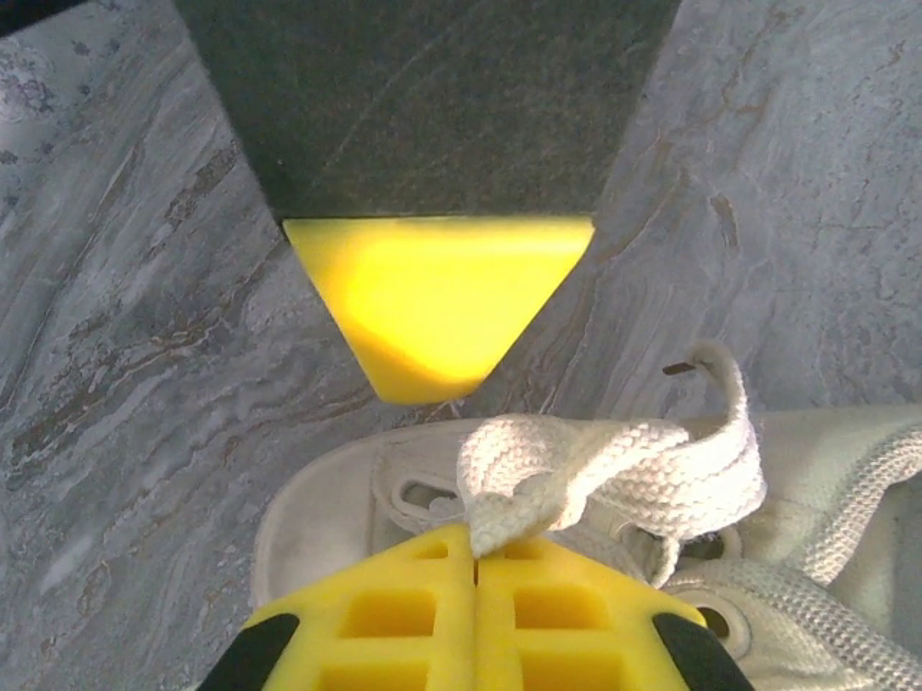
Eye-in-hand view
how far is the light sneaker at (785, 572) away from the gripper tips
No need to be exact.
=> I'd put it at 5 centimetres.
